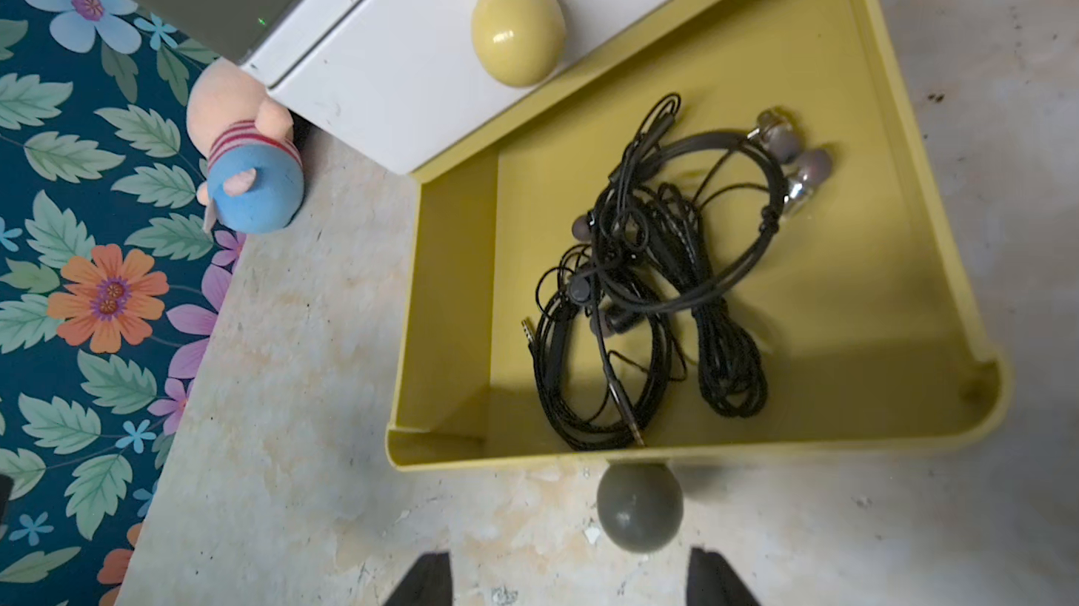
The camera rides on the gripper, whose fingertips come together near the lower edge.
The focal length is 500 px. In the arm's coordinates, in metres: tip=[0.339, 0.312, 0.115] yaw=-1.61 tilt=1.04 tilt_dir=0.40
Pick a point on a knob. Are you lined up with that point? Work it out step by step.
Knob: pixel (639, 506)
Going straight down, the gripper lands at: (734, 565)
Error right in the picture ≈ -0.014 m
Error up in the picture ≈ 0.016 m
Picture right, in the arm's axes = (cos(yaw), sin(yaw)) = (cos(-1.61), sin(-1.61)) = (-0.039, -0.999)
Picture up, in the arm's axes = (-sin(yaw), cos(yaw)) = (0.999, -0.039)
Move = error right * picture right + error up * picture up = -0.014 * (-0.039, -0.999) + 0.016 * (0.999, -0.039) = (0.017, 0.013) m
New position = tip + move = (0.339, 0.312) + (0.017, 0.013) = (0.356, 0.325) m
Distance to move = sqrt(0.017^2 + 0.013^2) = 0.021 m
Lined up (within 0.02 m)? 0.021 >= 0.02, so no
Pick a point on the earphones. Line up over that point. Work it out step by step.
Earphones: pixel (652, 279)
Going straight down, the gripper lands at: (734, 565)
Error right in the picture ≈ -0.018 m
Error up in the picture ≈ 0.104 m
Picture right, in the arm's axes = (cos(yaw), sin(yaw)) = (cos(-1.61), sin(-1.61)) = (-0.039, -0.999)
Picture up, in the arm's axes = (-sin(yaw), cos(yaw)) = (0.999, -0.039)
Move = error right * picture right + error up * picture up = -0.018 * (-0.039, -0.999) + 0.104 * (0.999, -0.039) = (0.105, 0.014) m
New position = tip + move = (0.339, 0.312) + (0.105, 0.014) = (0.444, 0.326) m
Distance to move = sqrt(0.105^2 + 0.014^2) = 0.106 m
Lined up before moving (within 0.02 m)? 0.106 >= 0.02, so no
